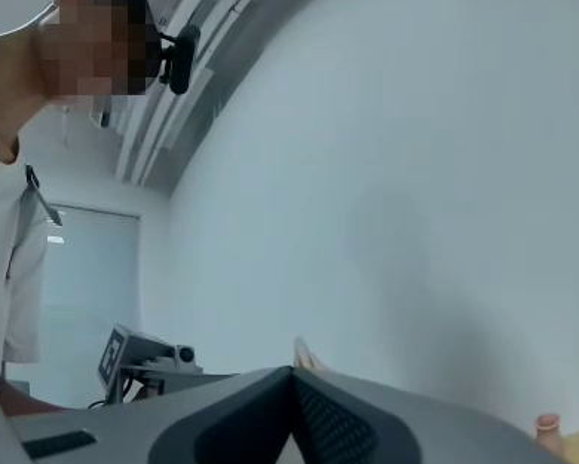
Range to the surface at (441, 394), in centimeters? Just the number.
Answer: 36.2
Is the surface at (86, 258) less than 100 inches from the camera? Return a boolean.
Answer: True
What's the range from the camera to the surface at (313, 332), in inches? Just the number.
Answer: 25.6
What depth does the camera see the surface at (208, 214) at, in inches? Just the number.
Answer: 54.7
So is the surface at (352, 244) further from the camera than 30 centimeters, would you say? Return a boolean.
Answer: True
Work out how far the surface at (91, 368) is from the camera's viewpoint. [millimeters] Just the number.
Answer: 1228
